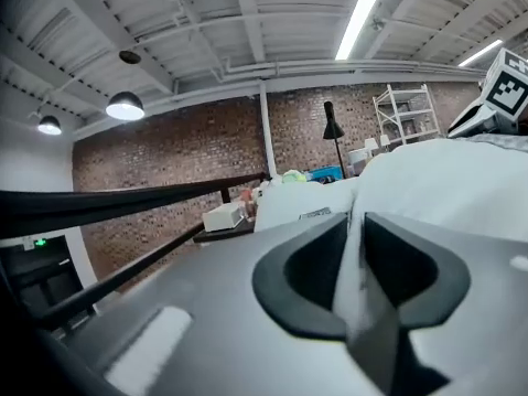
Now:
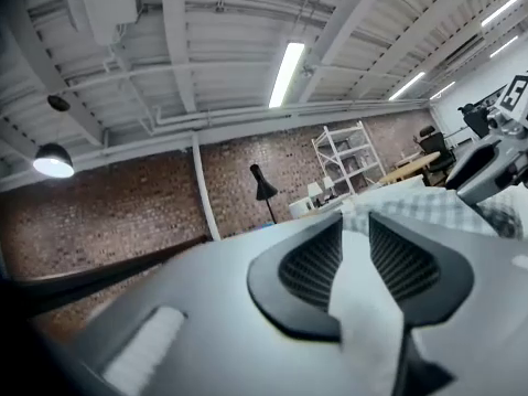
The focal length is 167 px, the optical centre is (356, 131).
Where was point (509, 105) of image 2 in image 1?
moved
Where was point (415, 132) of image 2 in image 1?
hidden
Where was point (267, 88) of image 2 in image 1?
[335, 40]
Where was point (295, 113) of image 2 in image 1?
[360, 68]
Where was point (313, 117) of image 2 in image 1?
[377, 75]
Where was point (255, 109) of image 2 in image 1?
[321, 62]
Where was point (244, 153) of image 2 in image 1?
[307, 103]
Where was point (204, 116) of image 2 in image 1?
[272, 66]
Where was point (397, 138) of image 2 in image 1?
[460, 109]
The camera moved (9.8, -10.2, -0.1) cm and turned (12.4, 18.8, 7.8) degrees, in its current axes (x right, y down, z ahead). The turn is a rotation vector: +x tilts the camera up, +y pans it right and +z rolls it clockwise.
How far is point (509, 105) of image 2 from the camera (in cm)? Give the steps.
Same point in image 1: it moved, so can't triangulate
Depth by eye ~ 17.2 cm
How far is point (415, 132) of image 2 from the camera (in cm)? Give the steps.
Same point in image 1: hidden, so can't triangulate
Depth by eye ~ 576.8 cm
